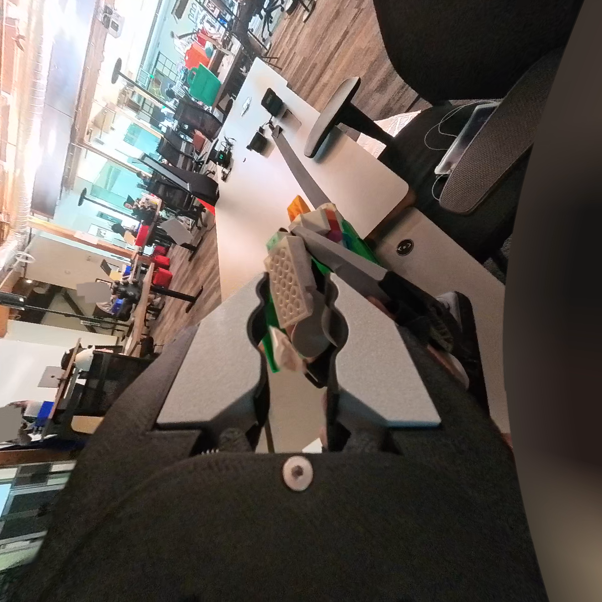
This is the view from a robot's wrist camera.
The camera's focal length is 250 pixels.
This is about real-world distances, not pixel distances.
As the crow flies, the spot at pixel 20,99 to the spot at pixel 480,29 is 661.0 centimetres.
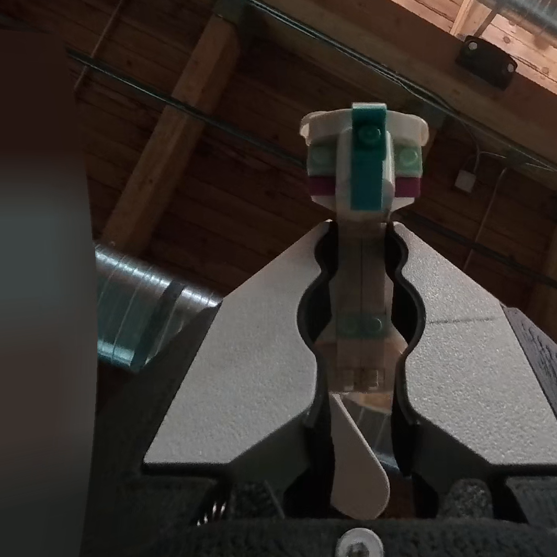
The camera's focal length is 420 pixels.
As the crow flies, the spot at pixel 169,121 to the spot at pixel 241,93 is 53.3 centimetres.
